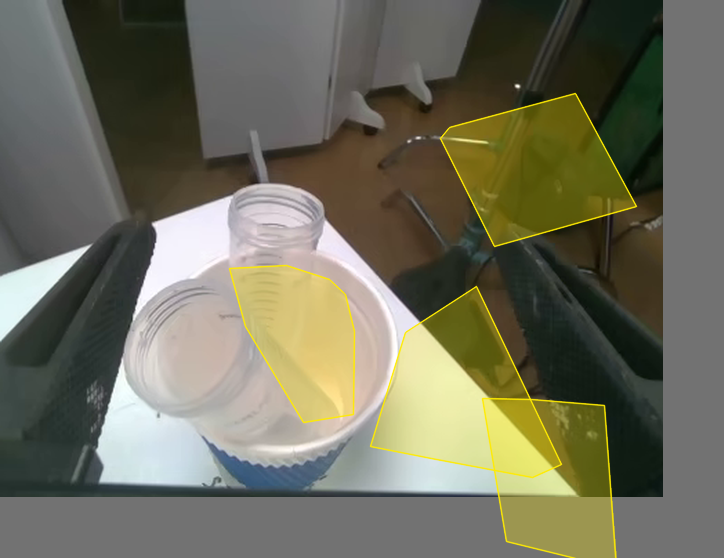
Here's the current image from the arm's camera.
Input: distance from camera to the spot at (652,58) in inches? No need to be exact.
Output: Approximately 51 in.
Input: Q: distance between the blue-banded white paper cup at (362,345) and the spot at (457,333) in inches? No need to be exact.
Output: Best guess: 34 in.
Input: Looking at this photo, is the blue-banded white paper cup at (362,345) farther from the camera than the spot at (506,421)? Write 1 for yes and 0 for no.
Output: 0
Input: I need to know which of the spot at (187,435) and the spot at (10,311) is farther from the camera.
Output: The spot at (10,311) is more distant.
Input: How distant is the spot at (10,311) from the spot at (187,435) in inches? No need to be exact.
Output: It's about 5 in.
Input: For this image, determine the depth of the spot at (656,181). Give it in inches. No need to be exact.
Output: Roughly 59 in.
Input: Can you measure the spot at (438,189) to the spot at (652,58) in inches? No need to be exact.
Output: Just about 25 in.
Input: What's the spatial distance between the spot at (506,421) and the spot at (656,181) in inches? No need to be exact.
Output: Around 63 in, point to point.
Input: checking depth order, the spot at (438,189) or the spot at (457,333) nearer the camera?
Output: The spot at (457,333) is closer.
